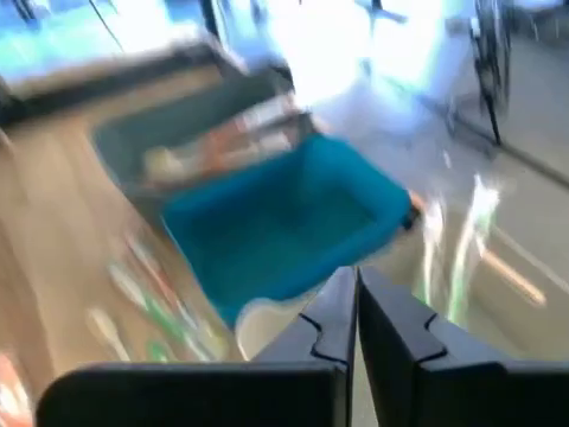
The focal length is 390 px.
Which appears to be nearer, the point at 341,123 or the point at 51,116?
the point at 51,116

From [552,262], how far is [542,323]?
129.2 centimetres

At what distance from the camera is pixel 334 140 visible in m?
0.38

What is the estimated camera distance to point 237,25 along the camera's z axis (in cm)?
286.0

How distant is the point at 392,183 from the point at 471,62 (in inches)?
93.32

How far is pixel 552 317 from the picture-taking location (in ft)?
0.78

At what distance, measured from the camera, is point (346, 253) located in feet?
0.94

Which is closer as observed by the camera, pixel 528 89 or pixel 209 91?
pixel 209 91

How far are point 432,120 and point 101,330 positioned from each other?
189.0 cm

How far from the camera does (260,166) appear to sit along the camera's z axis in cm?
36.8

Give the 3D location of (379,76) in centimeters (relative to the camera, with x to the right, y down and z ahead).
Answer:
(56.8, -81.1, 222.2)

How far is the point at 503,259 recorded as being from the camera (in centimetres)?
26.0

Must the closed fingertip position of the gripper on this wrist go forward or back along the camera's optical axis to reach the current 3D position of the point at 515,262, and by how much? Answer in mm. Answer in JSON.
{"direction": "forward", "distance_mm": 145}

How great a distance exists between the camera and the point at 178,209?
0.34 meters

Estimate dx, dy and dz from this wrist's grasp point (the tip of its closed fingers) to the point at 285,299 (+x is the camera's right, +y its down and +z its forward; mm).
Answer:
(-21, 41, 161)

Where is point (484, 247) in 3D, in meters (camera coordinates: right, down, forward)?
(0.143, 0.024, 0.260)

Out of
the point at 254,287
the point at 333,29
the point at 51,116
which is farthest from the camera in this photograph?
the point at 333,29

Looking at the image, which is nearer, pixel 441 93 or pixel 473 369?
pixel 473 369

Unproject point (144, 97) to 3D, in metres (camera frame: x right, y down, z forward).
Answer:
(-0.205, -0.171, 0.590)

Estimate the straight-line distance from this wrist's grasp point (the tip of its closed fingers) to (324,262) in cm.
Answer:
17.3

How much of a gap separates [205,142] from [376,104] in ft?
5.81

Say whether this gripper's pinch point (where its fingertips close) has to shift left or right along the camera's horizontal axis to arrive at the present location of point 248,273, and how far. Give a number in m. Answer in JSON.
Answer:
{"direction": "left", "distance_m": 0.054}

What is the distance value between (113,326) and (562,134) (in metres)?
2.11

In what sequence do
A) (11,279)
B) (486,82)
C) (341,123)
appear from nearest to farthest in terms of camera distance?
(11,279)
(486,82)
(341,123)

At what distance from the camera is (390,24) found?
2.70m

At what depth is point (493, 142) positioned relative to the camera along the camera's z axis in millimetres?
1708

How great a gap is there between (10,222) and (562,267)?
1.52 m
